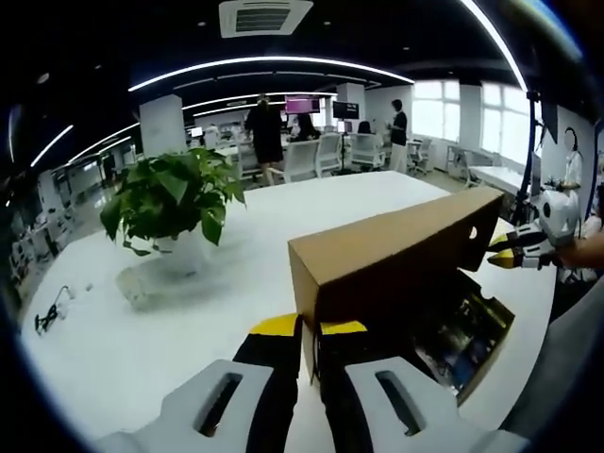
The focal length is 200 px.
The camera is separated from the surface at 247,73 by 3.88 meters.
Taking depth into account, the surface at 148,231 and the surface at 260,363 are 0.36 meters apart.
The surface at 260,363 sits 0.06 meters from the camera.
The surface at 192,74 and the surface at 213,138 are 2.00 meters apart.
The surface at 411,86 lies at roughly 4.27 meters from the camera.
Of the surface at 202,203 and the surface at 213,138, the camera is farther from the surface at 213,138.
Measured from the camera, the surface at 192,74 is 3.01 meters away.
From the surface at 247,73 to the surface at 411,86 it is 4.62 meters.
